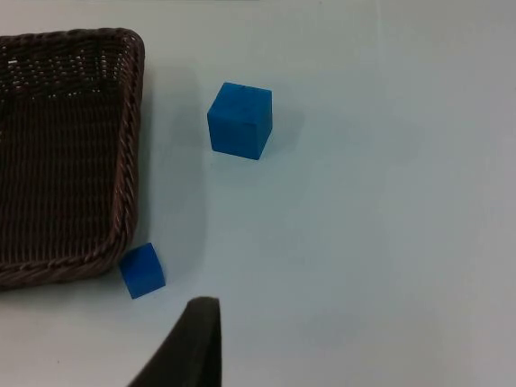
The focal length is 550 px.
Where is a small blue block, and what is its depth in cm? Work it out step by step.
Position in the image: (239, 116)
Opposite edges: (233, 154), (246, 87)
Apparent size = sqrt((246 - 233)^2 + (154 - 87)^2) = 68 px
Actual size: about 6.5 cm
Distance from the camera = focal length * actual size / apparent size = 550 * 6.5 / 68 = 52.6 cm
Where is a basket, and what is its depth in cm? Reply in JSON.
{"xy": [49, 101], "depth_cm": 59.0}
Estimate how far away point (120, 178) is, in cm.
44.1
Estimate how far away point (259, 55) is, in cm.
64.2
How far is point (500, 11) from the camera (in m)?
0.673
